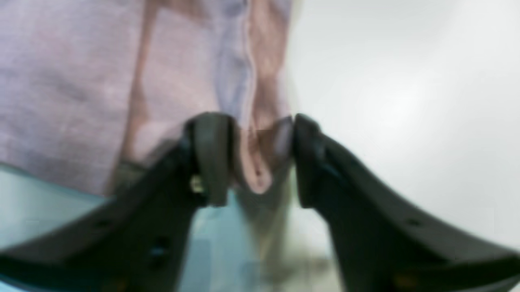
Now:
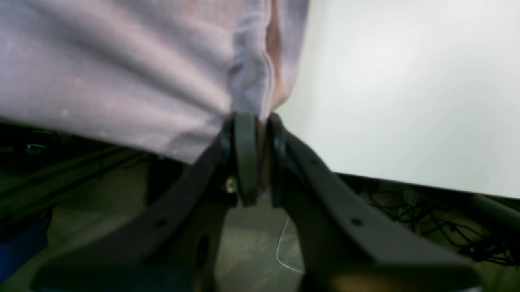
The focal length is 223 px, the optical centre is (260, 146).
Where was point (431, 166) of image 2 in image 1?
out of view
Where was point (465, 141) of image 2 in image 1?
out of view
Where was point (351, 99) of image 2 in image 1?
out of view
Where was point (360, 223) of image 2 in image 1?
on the gripper
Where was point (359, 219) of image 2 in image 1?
on the gripper
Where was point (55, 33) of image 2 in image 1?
out of view
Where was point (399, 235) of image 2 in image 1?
on the gripper
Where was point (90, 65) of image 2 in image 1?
out of view
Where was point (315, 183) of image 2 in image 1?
on the gripper
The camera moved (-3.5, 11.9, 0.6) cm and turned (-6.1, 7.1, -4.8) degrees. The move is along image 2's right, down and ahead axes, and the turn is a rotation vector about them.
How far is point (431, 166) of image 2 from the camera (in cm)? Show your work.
Same point in image 1: out of view, so can't triangulate
Depth by eye ≈ 14.7 cm
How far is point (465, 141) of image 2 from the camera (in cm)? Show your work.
Same point in image 1: out of view, so can't triangulate
Depth by eye ≈ 14.6 cm
